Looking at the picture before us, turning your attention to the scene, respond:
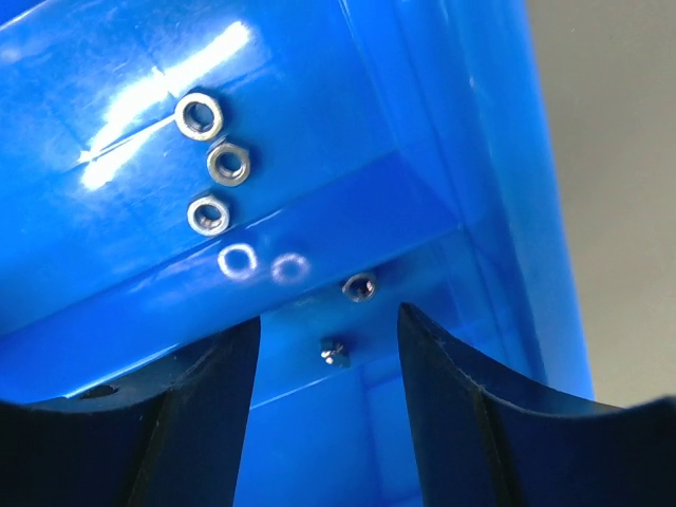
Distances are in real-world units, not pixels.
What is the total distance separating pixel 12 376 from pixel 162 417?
0.11 m

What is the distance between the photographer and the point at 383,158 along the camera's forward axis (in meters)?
0.14

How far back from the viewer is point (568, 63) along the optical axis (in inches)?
5.29

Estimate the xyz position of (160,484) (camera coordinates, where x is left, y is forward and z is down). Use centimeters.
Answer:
(2.9, 6.6, 3.7)

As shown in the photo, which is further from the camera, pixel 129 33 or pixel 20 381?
pixel 20 381

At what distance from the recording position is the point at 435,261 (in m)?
0.16

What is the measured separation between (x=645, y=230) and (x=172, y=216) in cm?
18.6

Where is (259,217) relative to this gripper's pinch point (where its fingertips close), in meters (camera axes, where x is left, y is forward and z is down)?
(0.024, -0.004, -0.034)

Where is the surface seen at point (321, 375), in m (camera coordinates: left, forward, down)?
(0.007, 0.183, 0.052)

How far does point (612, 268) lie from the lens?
0.18 m

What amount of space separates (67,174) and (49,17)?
1.77 inches

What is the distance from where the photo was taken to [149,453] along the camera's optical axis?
60 mm

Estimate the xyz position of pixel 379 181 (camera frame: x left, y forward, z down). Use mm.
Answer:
(-14, 134, -25)

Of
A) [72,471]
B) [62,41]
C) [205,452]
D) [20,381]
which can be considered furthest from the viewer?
[20,381]

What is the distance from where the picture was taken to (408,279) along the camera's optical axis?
0.526 ft

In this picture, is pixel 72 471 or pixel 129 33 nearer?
pixel 72 471

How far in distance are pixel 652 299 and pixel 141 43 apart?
227 mm

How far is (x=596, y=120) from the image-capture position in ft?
0.47

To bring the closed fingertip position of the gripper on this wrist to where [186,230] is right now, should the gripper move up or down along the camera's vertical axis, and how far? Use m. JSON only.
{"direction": "up", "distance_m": 0.029}

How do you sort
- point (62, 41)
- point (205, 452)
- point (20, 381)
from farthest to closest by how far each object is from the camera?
point (20, 381), point (62, 41), point (205, 452)

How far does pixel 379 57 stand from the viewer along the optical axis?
0.12m

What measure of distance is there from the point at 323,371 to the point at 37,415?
14.7 cm

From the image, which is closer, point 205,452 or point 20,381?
point 205,452

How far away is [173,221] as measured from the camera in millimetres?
143

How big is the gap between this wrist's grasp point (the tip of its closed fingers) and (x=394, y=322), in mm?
35

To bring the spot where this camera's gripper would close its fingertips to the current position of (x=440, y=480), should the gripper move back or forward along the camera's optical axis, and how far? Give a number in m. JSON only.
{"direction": "back", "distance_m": 0.057}

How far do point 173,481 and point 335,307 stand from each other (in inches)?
3.98
